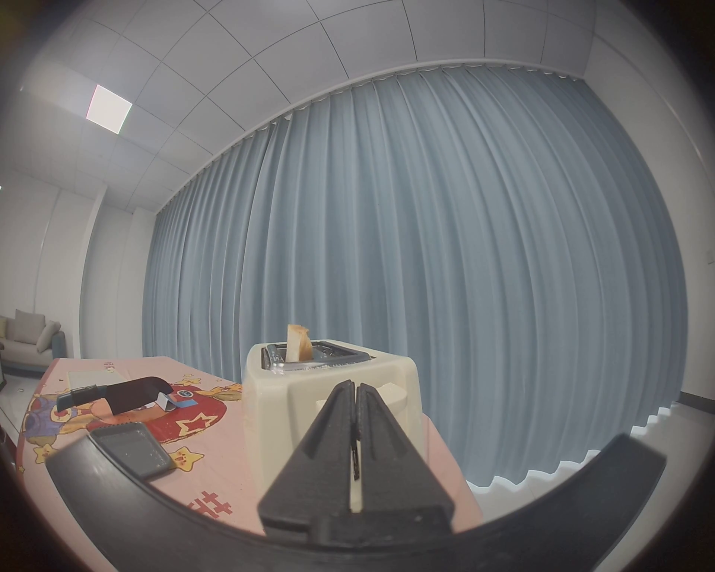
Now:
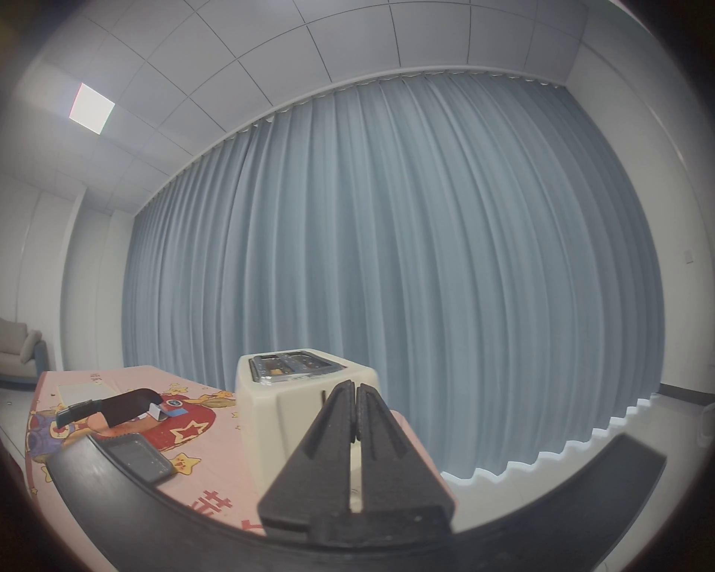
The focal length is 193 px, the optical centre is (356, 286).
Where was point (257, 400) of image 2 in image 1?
[264, 390]
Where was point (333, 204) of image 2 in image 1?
[354, 198]
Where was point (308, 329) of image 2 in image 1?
[327, 323]
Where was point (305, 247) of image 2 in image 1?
[325, 241]
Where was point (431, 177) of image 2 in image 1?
[454, 169]
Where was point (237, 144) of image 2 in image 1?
[256, 142]
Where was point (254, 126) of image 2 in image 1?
[272, 124]
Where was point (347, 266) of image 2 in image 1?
[368, 261]
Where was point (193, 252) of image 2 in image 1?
[214, 248]
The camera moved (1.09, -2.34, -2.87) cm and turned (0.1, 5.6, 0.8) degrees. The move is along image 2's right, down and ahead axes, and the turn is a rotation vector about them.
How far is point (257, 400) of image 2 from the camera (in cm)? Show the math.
Same point in image 1: (264, 390)
Lens distortion: too large to triangulate
Depth ≈ 11.6 cm
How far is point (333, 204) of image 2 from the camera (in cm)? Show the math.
Same point in image 1: (354, 198)
Lens distortion: small
With the camera's turn undone = (354, 198) rotated by (-0.1, -5.6, -0.8) degrees = (334, 198)
Shift in y = 198 - 204 = -6 px, too small to triangulate
Depth ≈ 102.1 cm
